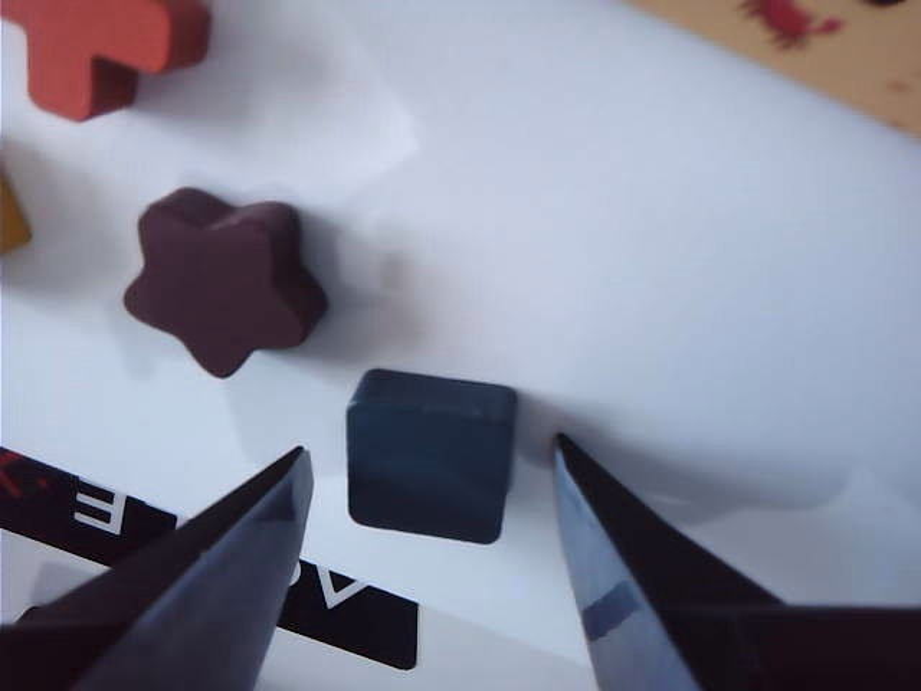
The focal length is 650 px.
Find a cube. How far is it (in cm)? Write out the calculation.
Pixel: (429, 438)
Opposite edges: (347, 444), (510, 466)
Size in the image = √((510 - 347)² + (466 - 444)²) = 164 px
True size ≈ 3.0 cm
Depth = focal length · true size / size in the image = 650 · 3.0 / 164 = 11.9 cm
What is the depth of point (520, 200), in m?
0.106
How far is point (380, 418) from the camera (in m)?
0.117
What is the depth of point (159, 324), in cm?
11.4
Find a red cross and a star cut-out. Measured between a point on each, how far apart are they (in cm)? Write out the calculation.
Red cross: at (91, 46), depth ≈ 9.4 cm
Star cut-out: at (222, 284), depth ≈ 10.8 cm
Offset across the image ≈ 3.5 cm
Depth offset = 10.8 - 9.4 = 1.4 cm
Straight-line distance = √(offset across the image² + depth offset²) = √(3.5² + 1.4²) = 3.8 cm
